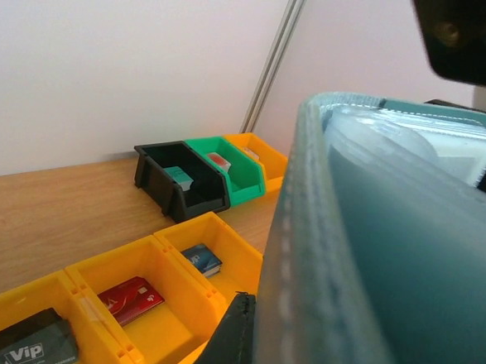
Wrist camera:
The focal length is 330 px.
What's the left/right, up/down, in/out move that gets the jaws onto the dark grey card at (33,356)? -> To get to the dark grey card at (33,356): 22.7 centimeters to the left, 21.1 centimeters down and 14.3 centimeters forward.
How much more forward travel do the fingers need to be level with the red card at (128,298)? -> 25.5 centimeters along the approach axis.
How deep is the blue card at (202,259) relative to the fingertips, in the gripper's pointing direction? -> About 35.6 centimeters.
Which way is the red card at (128,298) from the fingertips, left or right, and how far? -> Just about 17.8 centimeters to the left.
